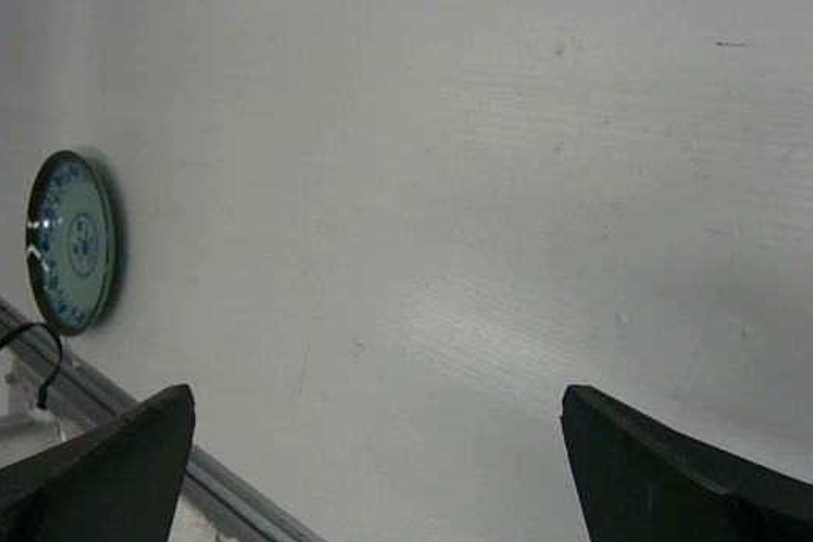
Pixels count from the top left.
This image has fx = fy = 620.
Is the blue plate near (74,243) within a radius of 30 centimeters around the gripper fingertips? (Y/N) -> N.
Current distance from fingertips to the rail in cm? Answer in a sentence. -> It's 26.3 centimeters.
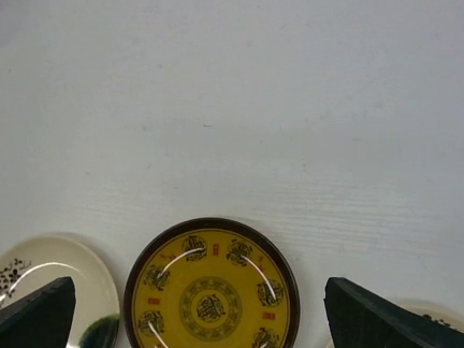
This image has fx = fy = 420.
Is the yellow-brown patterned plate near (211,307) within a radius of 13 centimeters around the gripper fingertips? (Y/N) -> N.
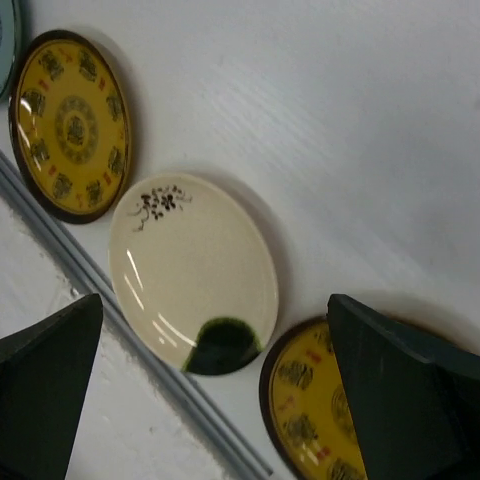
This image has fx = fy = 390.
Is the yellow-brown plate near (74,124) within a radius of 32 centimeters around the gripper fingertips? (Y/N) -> Y.
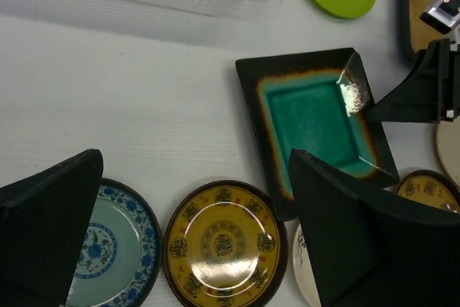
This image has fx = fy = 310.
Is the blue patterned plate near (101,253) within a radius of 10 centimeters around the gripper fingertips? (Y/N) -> N.
